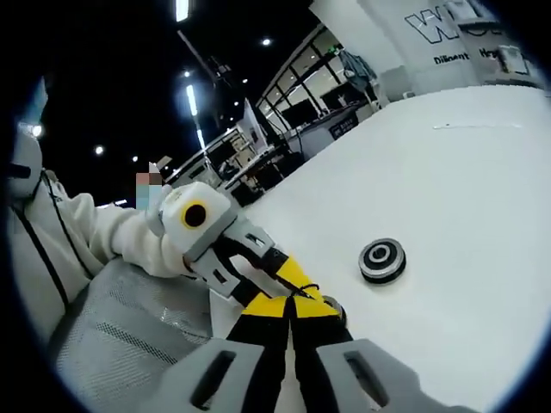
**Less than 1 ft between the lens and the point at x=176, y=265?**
Yes.

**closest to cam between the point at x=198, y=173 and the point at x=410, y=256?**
The point at x=410, y=256.

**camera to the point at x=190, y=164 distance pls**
Roughly 16.5 ft.

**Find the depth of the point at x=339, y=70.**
Roughly 8.7 ft.

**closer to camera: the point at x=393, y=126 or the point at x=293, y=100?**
The point at x=393, y=126.

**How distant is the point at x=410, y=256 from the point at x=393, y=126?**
Roughly 1.6 ft.

